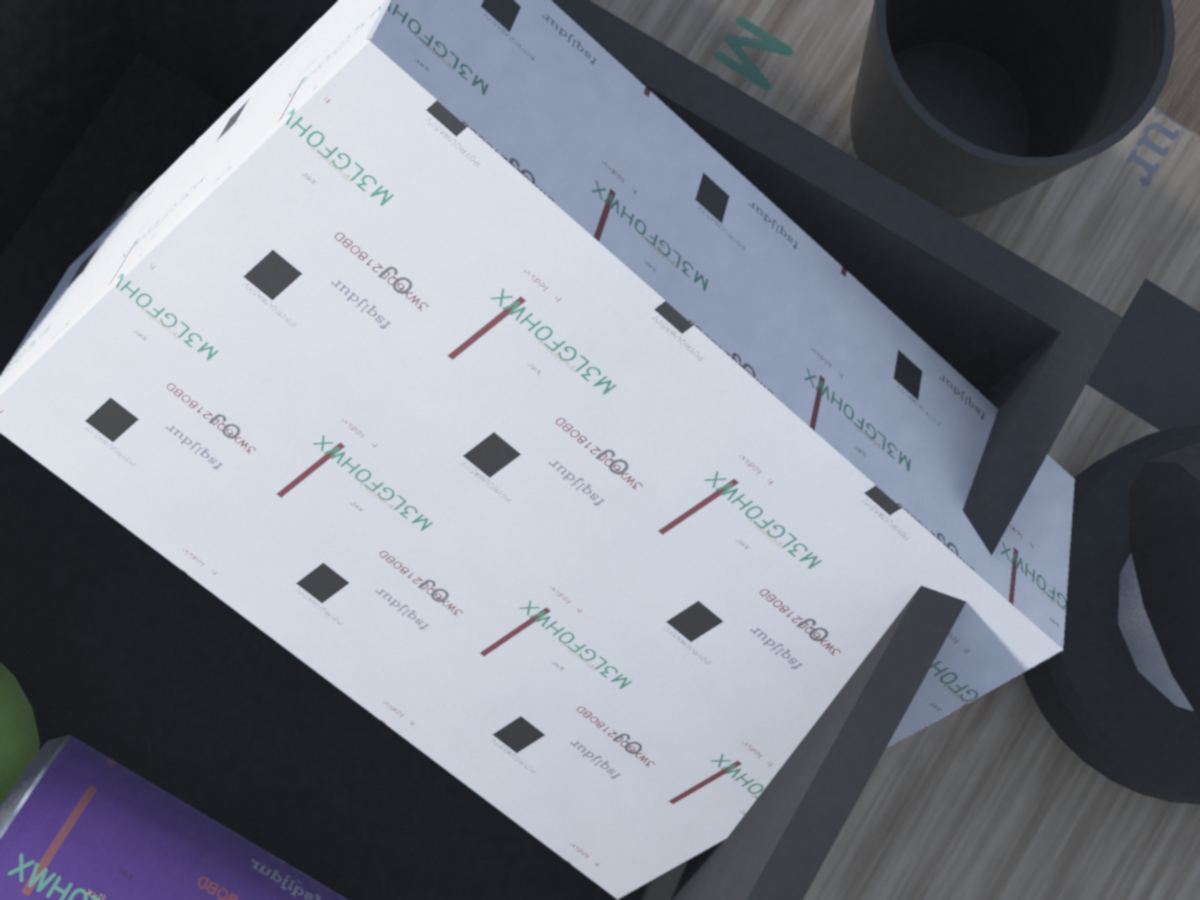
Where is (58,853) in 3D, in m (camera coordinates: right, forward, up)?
(-0.139, 0.609, -0.103)

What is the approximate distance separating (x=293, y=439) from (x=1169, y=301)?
0.363 metres

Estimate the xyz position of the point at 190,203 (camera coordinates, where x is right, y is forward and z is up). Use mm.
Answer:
(-91, 527, 55)

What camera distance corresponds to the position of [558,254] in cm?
51.2

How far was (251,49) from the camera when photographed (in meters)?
0.710

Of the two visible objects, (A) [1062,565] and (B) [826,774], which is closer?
(B) [826,774]

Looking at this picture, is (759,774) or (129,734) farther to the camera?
(129,734)

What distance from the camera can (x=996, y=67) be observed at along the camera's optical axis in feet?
2.657

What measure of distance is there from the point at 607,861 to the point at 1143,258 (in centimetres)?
30.5

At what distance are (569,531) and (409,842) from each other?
0.701ft

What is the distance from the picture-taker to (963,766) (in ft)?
2.520

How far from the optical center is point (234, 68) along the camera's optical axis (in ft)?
2.420

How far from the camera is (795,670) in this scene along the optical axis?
577 mm

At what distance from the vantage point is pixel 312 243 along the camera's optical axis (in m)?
0.523

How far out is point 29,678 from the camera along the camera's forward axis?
0.739 m

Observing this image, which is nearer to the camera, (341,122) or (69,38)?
(341,122)

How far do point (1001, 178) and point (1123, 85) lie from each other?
0.172 ft
